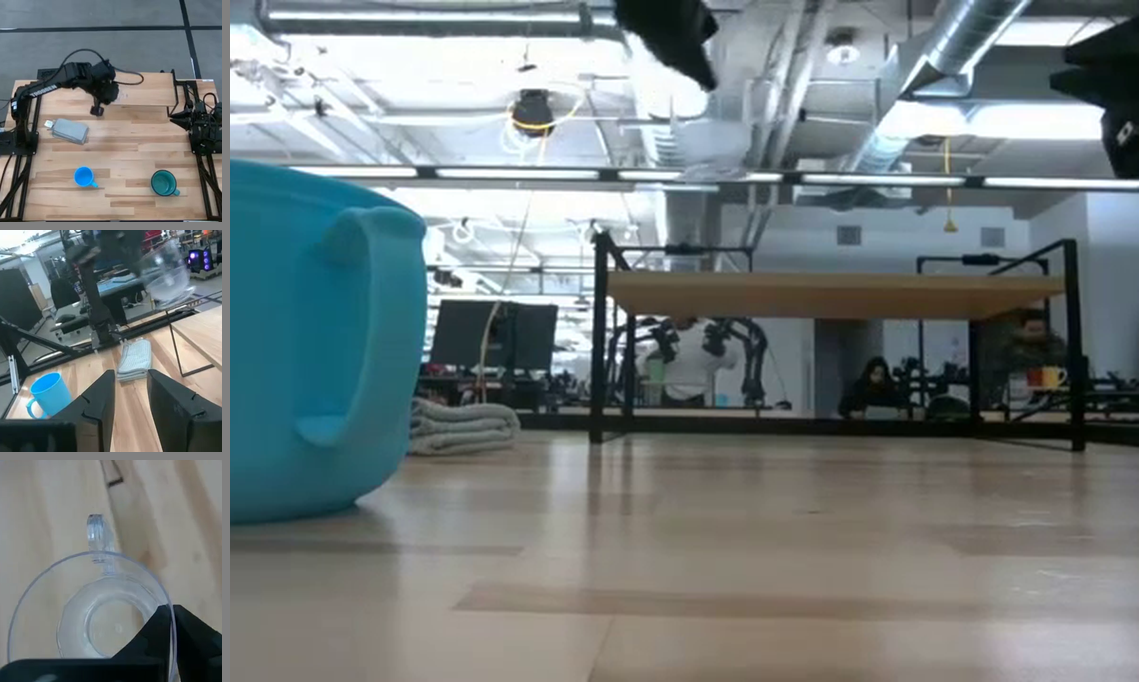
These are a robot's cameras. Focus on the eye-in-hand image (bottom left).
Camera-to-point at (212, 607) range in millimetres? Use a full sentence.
Along the camera's viewing axis, the point at (212, 607) is 347 mm out.

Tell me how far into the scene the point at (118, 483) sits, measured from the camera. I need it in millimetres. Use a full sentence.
The camera is separated from the point at (118, 483) by 466 mm.

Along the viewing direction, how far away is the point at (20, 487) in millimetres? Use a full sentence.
The range from the camera to the point at (20, 487) is 353 mm.

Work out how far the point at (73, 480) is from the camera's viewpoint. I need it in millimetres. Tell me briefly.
The scene depth at the point at (73, 480) is 319 mm.

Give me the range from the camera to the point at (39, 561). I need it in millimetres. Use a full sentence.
From the viewpoint of this photo, the point at (39, 561) is 312 mm away.

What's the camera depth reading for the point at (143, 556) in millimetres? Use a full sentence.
The camera is separated from the point at (143, 556) by 413 mm.

